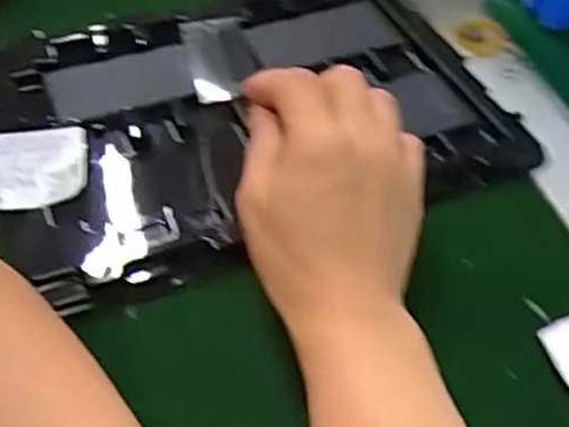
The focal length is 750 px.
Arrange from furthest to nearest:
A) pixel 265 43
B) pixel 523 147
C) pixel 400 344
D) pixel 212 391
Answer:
pixel 265 43 > pixel 523 147 > pixel 212 391 > pixel 400 344

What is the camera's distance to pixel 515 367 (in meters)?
0.327

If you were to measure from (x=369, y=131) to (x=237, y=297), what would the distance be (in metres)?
0.092

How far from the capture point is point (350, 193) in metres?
0.299

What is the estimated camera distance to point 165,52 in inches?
18.65

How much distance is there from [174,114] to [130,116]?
2.5 centimetres

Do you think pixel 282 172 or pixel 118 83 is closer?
pixel 282 172

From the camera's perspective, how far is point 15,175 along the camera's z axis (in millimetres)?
388

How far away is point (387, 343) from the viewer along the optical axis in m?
0.286

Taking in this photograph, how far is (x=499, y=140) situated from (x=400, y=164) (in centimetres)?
10.8

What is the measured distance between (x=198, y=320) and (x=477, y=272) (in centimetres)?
13.3

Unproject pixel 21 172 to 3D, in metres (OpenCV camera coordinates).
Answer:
(-0.136, -0.021, 0.391)

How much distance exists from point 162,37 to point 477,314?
10.78 inches

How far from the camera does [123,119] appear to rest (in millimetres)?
433

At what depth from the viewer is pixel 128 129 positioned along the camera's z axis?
428mm

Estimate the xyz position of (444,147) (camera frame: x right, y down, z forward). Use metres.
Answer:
(0.086, -0.035, 0.404)

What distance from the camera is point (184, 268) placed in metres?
0.356

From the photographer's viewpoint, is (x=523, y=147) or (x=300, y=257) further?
(x=523, y=147)

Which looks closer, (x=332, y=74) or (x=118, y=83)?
(x=332, y=74)

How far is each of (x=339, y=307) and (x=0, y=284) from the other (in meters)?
0.133

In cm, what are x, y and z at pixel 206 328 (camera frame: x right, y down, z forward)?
(-3.4, 5.1, 33.2)

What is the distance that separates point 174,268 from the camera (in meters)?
0.358

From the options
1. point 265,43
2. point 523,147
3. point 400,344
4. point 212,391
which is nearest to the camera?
point 400,344
